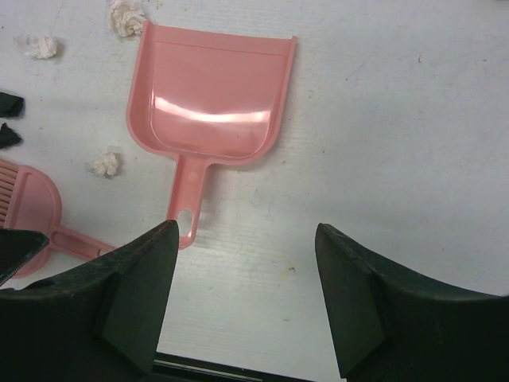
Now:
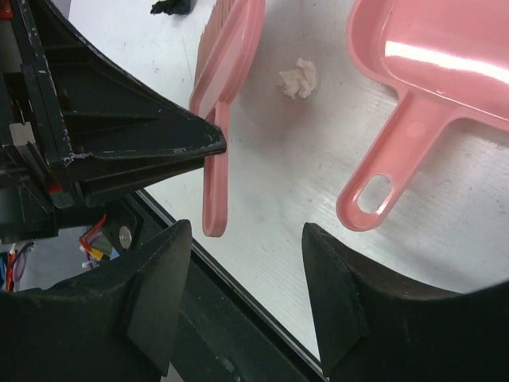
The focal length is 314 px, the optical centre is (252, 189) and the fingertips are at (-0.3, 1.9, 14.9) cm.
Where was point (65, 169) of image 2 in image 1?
out of view
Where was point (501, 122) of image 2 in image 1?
[230, 161]
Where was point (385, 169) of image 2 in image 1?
[184, 205]
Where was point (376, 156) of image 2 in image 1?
[176, 199]
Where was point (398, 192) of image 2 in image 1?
[196, 216]
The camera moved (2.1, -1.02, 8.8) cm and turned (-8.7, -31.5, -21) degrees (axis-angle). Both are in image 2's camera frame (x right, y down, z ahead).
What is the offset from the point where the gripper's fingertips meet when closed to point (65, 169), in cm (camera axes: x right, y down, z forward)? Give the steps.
Match in image 1: out of view, so can't triangulate
Depth ~ 13.0 cm
Right of the camera = (x - centre x) * depth / focal length = (65 - 252) * 13.0 / 314 = -7.7 cm
Down from the camera = (y - centre y) * depth / focal length = (169 - 189) * 13.0 / 314 = -0.8 cm
Offset = (right, down, depth) - fingertips = (-7.7, -0.8, 13.0) - (-0.3, 1.9, 14.9) = (-7.4, -2.7, -1.9) cm
Between the fingers? no
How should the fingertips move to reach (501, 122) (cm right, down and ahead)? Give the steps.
Match in image 1: (230, 161)
Lens distortion: too large to triangulate
Depth ~ 14.0 cm
Right of the camera ~ 11.3 cm
Down from the camera ~ -3.1 cm
Offset = (right, down, depth) - fingertips = (11.3, -3.1, 14.0) - (-0.3, 1.9, 14.9) = (11.6, -5.0, -0.9) cm
Between the fingers? no
